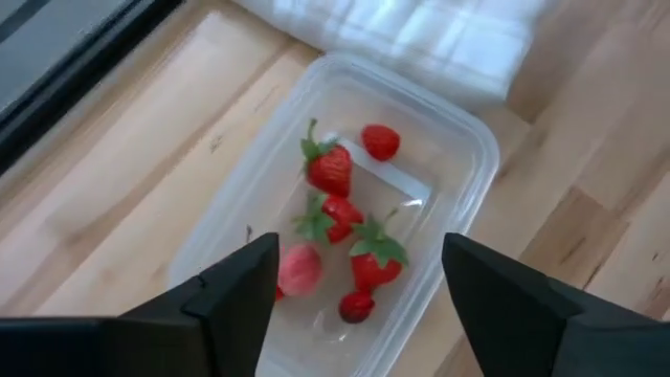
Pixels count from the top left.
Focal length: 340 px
[request] Does the red strawberry at (380, 137) exceed the width that fits between gripper fingers opened to 5 cm?
[reply] No.
[request] Please state how far the red strawberry at (380, 137) has to travel left/right, up/down and forward/back, in directions relative to the camera, to get to the tupperware at (433, 181). In centimeters, please. Use signs: + is left and down and forward.
[reply] -3.8, 2.9, 1.1
